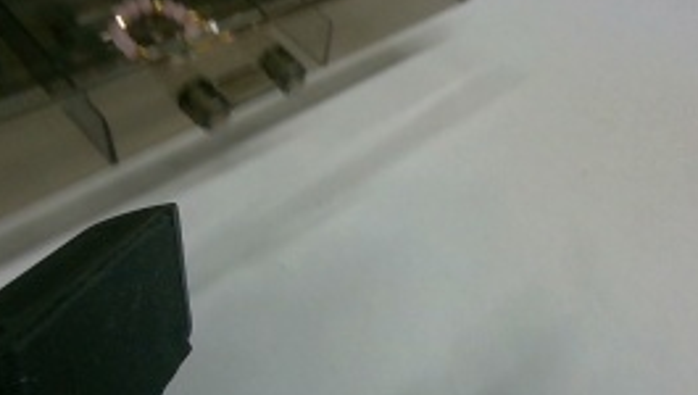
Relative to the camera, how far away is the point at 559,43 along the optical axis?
27.2 cm

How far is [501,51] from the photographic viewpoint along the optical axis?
0.858ft

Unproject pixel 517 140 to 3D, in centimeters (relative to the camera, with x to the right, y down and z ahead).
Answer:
(6.8, -2.3, 22.5)

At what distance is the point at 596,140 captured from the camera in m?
0.231

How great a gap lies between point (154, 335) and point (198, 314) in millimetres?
87

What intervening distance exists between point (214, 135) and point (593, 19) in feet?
0.681

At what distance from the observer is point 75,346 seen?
6.6 cm

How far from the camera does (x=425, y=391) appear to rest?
0.157m

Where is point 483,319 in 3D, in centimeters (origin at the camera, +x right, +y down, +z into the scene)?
(4.2, 3.8, 17.3)

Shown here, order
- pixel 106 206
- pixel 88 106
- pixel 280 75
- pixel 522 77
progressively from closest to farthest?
pixel 88 106 < pixel 280 75 < pixel 106 206 < pixel 522 77

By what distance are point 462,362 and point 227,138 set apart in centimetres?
11.1

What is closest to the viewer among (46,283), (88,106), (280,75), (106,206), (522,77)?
(46,283)

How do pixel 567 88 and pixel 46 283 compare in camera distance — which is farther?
pixel 567 88

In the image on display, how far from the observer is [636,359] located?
170mm

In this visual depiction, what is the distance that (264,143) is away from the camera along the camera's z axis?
208 mm

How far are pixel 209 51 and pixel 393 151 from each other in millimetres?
85

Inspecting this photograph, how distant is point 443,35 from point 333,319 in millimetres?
154

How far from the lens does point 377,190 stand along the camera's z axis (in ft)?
0.657

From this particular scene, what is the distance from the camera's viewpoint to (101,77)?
0.136m

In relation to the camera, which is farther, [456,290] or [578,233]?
[578,233]

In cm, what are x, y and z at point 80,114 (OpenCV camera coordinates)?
(-6.0, -1.9, 13.7)

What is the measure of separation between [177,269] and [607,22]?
0.280 metres
